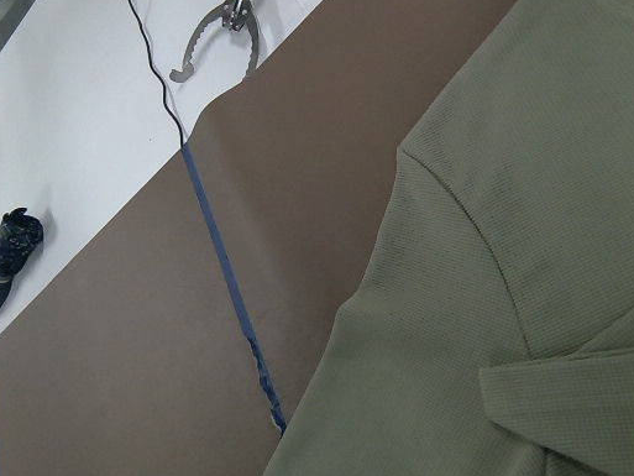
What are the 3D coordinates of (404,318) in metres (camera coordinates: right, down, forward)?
(0.054, 0.049, 0.354)

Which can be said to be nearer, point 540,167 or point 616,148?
point 616,148

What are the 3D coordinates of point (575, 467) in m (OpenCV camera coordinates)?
(0.126, 0.112, 0.282)

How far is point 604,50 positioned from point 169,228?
367mm

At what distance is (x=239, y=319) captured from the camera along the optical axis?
44.1cm

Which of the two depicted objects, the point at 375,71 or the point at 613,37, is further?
the point at 375,71

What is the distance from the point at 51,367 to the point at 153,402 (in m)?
0.178

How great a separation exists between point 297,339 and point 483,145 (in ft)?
0.592

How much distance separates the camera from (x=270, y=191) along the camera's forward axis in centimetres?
44.6

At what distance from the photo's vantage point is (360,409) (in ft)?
1.184

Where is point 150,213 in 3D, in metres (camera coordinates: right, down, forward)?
(-0.158, -0.023, 0.539)

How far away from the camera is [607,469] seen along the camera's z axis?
0.897ft

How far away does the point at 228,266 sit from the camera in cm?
46.0

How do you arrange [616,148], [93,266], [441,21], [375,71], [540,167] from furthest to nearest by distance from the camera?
[93,266] > [375,71] > [441,21] > [540,167] > [616,148]

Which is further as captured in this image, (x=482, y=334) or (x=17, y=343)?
(x=17, y=343)

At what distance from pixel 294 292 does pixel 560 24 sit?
24.0 centimetres

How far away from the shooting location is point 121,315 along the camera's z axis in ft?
1.759

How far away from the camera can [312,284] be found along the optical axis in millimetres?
404

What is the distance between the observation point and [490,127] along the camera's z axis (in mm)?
343

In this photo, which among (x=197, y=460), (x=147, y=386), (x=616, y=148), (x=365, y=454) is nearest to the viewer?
(x=616, y=148)

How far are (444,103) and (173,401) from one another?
1.032 feet

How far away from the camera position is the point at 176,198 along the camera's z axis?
0.517 meters

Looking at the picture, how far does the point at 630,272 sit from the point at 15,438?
61.7 centimetres
